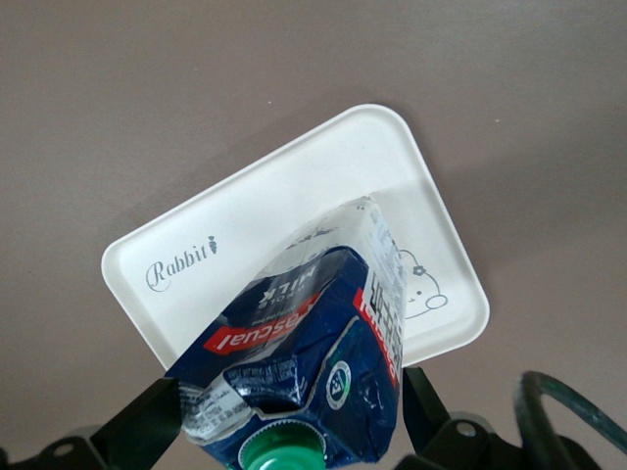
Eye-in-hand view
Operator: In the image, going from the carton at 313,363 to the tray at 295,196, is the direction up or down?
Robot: up
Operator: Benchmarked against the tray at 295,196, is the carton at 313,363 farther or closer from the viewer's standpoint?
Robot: closer
